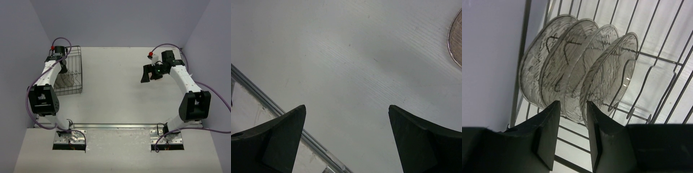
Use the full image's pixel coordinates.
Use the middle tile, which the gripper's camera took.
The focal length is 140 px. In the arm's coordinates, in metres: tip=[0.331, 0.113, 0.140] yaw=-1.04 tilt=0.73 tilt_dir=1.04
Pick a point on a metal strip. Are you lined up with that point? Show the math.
Metal strip: pixel (270, 106)
Where the gripper would land if lowered vertically: (376, 83)
Error right in the picture ≈ -0.323 m
Error up in the picture ≈ -0.093 m
Picture right, in the arm's axes = (cos(yaw), sin(yaw)) = (cos(-1.04), sin(-1.04)) = (0.506, -0.862)
Picture up, in the arm's axes = (-sin(yaw), cos(yaw)) = (0.862, 0.506)
Move = error right · picture right + error up · picture up = -0.323 · (0.506, -0.862) + (-0.093) · (0.862, 0.506) = (-0.244, 0.231) m
Target = tip + move = (0.331, 0.113) + (-0.244, 0.231) = (0.087, 0.344) m
Distance to move = √((-0.244)² + 0.231²) = 0.336 m
Lined up (within 0.02 m)? 0.336 ≥ 0.02, so no
